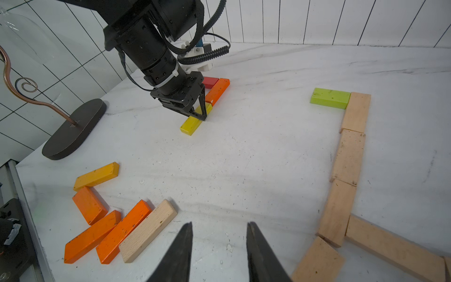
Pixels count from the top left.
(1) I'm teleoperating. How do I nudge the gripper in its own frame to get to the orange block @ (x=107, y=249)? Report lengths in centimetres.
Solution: The hand-frame displacement from the fingertips to the orange block @ (x=107, y=249) is 17.0 centimeters to the left, 15.6 centimeters down and 8.2 centimeters forward.
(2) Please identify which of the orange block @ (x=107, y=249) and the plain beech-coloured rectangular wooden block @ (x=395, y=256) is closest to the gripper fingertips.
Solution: The plain beech-coloured rectangular wooden block is closer.
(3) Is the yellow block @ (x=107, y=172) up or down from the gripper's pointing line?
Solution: In the gripper frame, the vertical direction toward the yellow block @ (x=107, y=172) is down.
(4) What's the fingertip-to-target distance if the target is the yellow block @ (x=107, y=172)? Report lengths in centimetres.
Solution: The fingertips are 33.1 centimeters from the yellow block @ (x=107, y=172).
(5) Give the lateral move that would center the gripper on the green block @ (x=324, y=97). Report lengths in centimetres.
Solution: That's 20.1 centimeters to the right.
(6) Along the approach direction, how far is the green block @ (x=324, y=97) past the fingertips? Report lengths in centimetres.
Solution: It's 24.5 centimeters.
